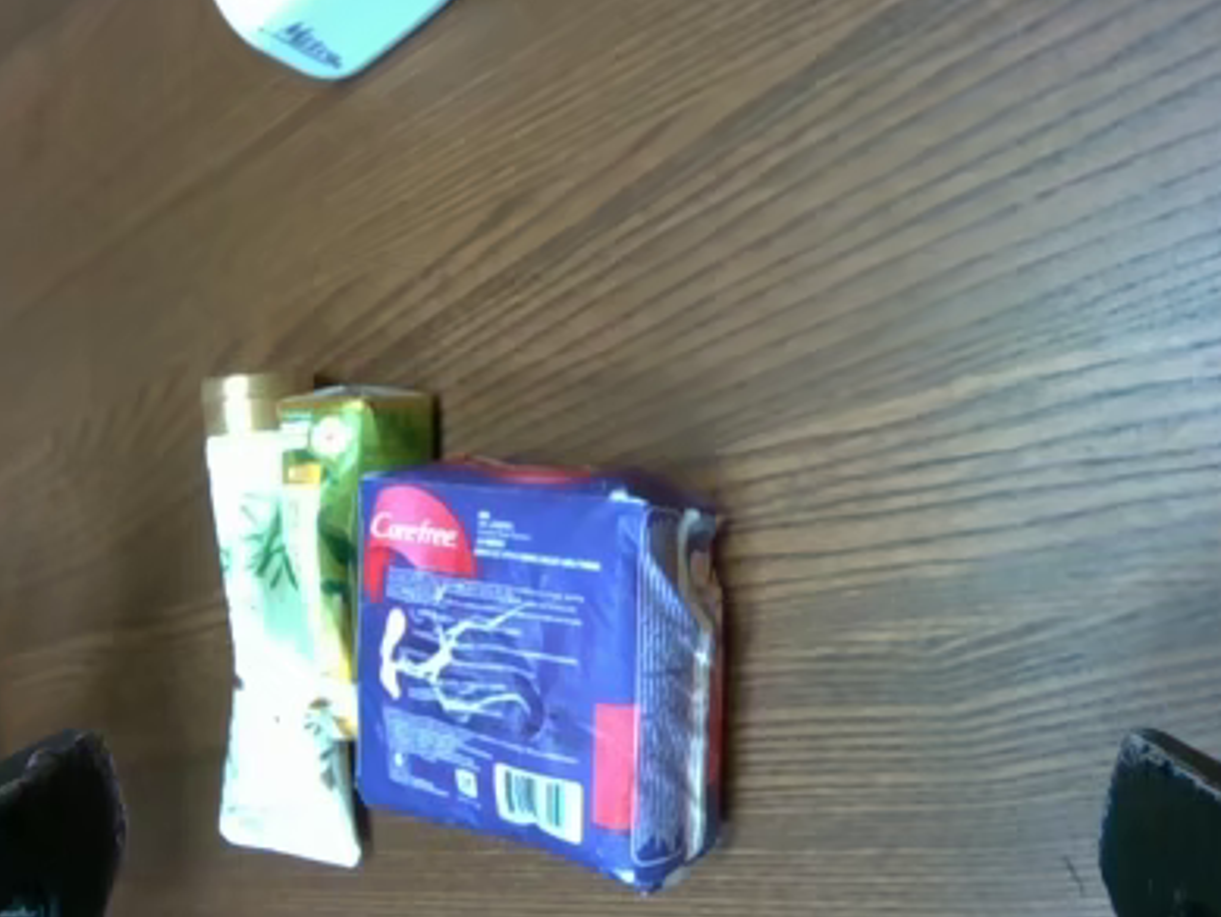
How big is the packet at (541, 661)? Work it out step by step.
True size ≈ 11.7 cm
Edges: (541, 469), (541, 846)
Size in pixels = 846 - 469 = 377 px
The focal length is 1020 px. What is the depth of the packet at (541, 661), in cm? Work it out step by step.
Distance = focal length * true size / size in pixels = 1020 * 11.7 / 377 = 31.7 cm
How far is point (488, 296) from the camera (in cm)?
41.1
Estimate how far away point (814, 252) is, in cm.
33.1
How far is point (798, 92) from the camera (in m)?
0.34
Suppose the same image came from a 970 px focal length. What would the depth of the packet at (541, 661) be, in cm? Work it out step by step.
Distance = focal length * true size / size in pixels = 970 * 11.7 / 377 = 30.1 cm
